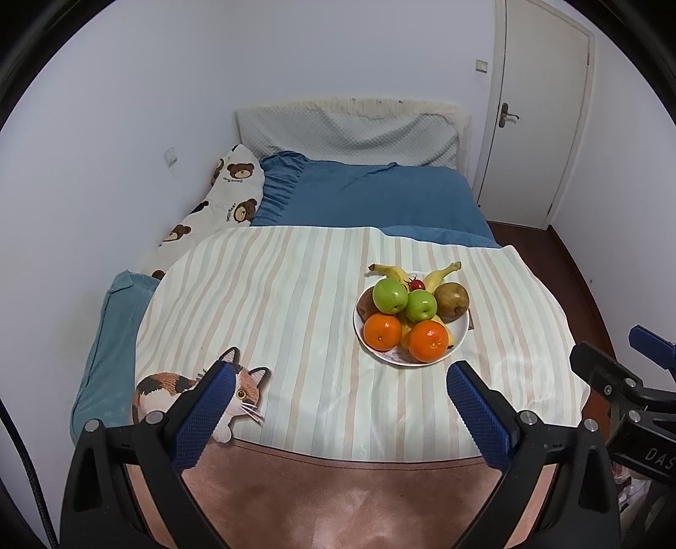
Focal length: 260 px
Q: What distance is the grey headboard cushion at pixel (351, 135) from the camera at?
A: around 55.6 in
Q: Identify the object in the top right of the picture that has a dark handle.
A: It is a white door.
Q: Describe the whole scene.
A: A small bedroom with pale walls has a bed with blue bedding and a bear-print pillow. In front of it, a plate of assorted fruit sits on a striped cloth with a cat picture at one corner. Black robot gripper parts with blue pads reach in from the bottom and right edges.
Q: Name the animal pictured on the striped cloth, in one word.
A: Cat
